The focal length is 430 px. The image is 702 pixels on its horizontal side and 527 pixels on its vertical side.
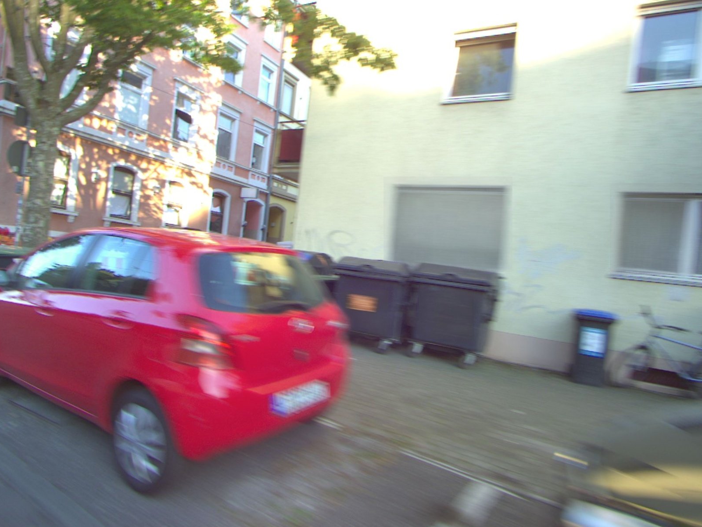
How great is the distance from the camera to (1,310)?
3519mm

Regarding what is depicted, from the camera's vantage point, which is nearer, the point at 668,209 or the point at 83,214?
the point at 668,209

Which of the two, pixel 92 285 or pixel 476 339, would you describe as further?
pixel 476 339

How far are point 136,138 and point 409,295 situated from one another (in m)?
16.0

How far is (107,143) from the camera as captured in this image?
17.2 metres

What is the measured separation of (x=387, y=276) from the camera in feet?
22.0

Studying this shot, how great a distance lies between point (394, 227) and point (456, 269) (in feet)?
6.50

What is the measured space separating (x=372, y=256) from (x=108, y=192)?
13783 millimetres

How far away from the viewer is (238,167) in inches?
918

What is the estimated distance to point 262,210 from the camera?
25259 millimetres

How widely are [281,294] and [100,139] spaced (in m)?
17.0

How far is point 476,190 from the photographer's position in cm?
774

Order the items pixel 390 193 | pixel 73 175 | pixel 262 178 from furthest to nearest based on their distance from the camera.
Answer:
1. pixel 262 178
2. pixel 73 175
3. pixel 390 193

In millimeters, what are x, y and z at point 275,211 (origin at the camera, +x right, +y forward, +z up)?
(-4645, 27087, 3120)

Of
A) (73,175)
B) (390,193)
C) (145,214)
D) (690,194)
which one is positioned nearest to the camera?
(690,194)

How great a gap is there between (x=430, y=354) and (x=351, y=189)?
357 centimetres

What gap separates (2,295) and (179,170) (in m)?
17.9

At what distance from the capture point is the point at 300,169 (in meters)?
10.6

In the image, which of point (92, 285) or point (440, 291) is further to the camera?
point (440, 291)

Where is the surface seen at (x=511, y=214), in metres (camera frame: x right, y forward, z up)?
(2.73, 7.36, 0.79)

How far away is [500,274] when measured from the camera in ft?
24.2

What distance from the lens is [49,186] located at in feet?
22.4

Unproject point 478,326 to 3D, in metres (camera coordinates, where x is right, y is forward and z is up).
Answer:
(1.89, 6.33, -0.89)
